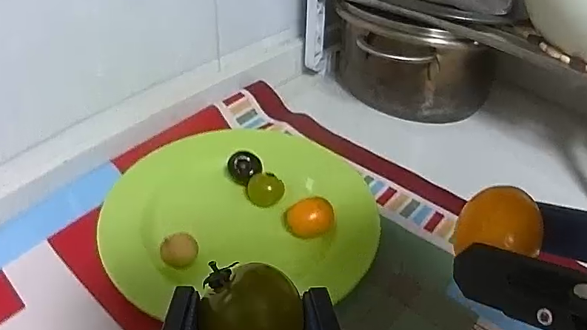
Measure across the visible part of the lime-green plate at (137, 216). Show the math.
Real span ≈ 22.3 cm
Edges: (97, 233), (376, 207)
Apparent span = √((376 - 97)² + (233 - 207)²) = 280 px
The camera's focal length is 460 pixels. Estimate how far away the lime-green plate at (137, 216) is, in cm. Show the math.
Distance from the camera = focal length × real span / apparent span = 460 × 22.3 / 280 = 36.6 cm
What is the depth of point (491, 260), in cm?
12.1
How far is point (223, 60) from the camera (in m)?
0.487
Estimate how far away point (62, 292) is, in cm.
32.1
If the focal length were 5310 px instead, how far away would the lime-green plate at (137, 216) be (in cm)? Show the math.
Distance from the camera = focal length × real span / apparent span = 5310 × 22.3 / 280 = 422.9 cm
